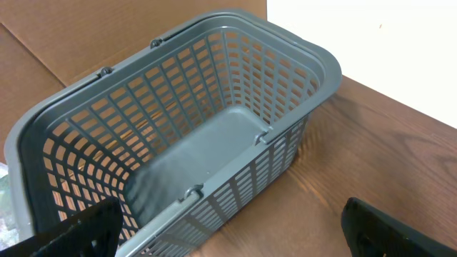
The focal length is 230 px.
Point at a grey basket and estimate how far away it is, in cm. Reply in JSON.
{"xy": [170, 134], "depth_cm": 54.7}
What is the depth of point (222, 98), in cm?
59.2
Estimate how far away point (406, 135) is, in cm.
53.6
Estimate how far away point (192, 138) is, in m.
0.593
